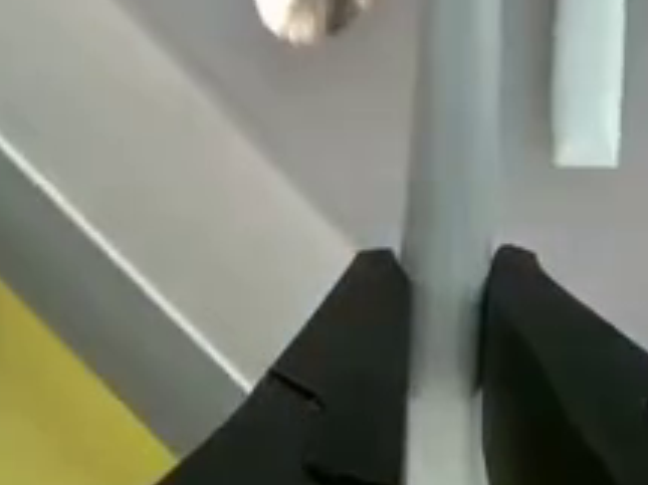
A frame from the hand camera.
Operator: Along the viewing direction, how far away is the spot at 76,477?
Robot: 9.5 in
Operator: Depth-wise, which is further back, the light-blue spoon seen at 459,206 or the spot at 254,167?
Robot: the spot at 254,167
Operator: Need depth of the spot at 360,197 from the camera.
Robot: 9.3 in
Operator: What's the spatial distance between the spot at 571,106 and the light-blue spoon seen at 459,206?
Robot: 5.0 in
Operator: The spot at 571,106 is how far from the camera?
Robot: 8.4 in
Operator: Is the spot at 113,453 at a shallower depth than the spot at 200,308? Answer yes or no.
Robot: no
